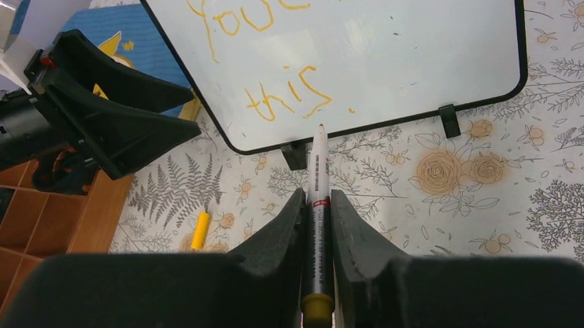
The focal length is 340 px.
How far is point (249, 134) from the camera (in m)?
0.37
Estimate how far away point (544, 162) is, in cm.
28.6
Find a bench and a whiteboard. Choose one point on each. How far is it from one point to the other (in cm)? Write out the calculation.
Bench: at (583, 159), depth ≈ 27.6 cm
Whiteboard: at (426, 49), depth ≈ 27.6 cm
Offset in the image plane ≈ 15.8 cm
Depth offset = 27.6 - 27.6 = 0.0 cm
Straight-line distance = √(offset in the image plane² + depth offset²) = √(15.8² + 0.0²) = 15.8 cm
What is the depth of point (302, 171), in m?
0.38
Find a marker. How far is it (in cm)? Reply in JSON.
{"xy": [315, 167], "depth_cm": 16.6}
